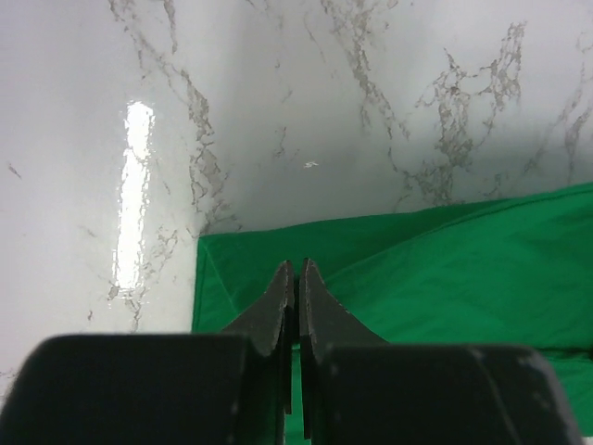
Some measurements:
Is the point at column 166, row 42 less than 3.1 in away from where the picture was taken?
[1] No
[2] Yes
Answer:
[1]
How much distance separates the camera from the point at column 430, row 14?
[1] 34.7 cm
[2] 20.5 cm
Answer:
[2]
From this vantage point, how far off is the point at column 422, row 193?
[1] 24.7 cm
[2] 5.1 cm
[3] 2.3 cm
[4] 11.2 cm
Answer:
[1]
